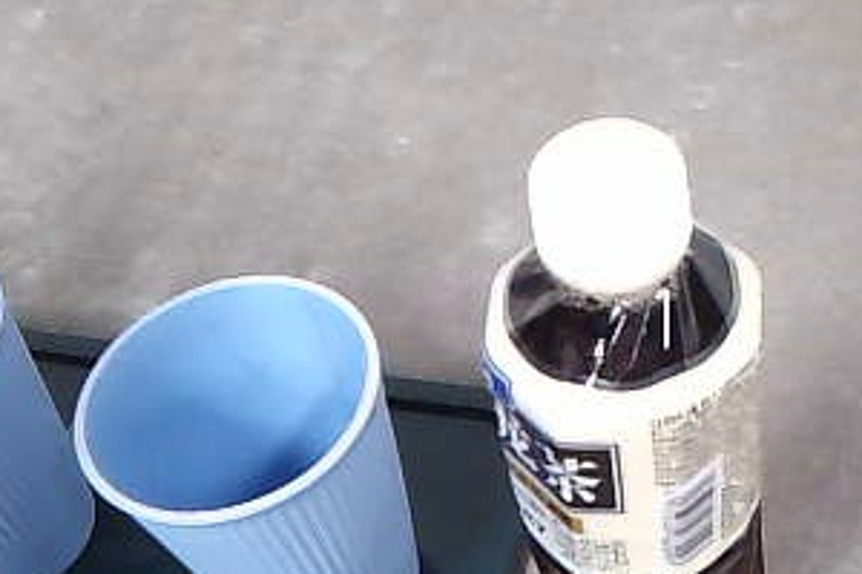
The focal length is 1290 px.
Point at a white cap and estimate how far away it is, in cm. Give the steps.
Location: (607, 185)
Edges: (610, 119), (610, 294)
Span in pixels = 294 − 119 = 175 px
Physical span ≈ 3.5 cm
Depth = focal length × physical span / span in pixels = 1290 × 3.5 / 175 = 25.8 cm
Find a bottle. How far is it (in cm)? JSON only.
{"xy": [622, 328], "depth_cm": 25.8}
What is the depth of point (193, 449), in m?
0.39
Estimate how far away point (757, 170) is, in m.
0.53
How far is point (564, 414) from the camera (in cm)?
26.3
